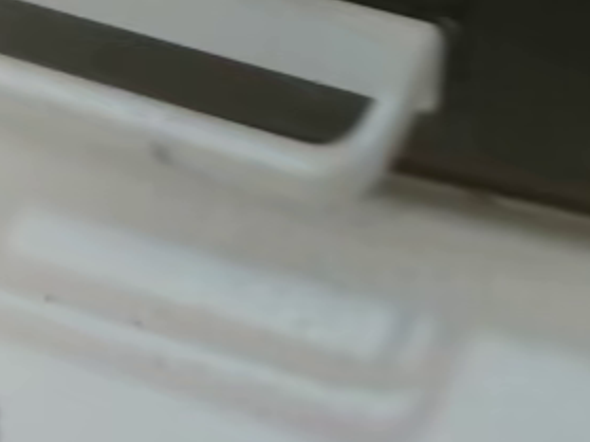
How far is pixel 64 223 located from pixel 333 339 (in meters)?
0.063

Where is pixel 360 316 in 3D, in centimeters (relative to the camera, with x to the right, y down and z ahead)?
(1.3, 1.9, 26.6)

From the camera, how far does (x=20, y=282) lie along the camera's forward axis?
272 millimetres

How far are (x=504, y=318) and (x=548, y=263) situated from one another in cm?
1.5

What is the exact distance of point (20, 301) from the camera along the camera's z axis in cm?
27.0

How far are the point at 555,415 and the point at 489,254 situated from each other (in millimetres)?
34

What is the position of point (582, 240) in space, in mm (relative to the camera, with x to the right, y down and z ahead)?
(58, 4, 262)

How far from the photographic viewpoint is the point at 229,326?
266 mm

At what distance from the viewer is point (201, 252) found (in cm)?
27.5

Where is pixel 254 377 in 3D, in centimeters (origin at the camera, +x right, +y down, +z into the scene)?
(-0.8, 3.1, 26.0)

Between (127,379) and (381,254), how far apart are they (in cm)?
5.7

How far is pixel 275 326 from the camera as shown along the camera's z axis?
0.874 ft

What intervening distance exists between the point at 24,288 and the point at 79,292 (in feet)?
0.038

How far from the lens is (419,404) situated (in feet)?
0.833

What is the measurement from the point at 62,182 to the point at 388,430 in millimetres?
90

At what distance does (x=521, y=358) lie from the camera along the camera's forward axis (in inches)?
10.09

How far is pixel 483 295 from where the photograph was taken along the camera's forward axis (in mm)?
260

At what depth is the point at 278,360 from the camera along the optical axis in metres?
0.262
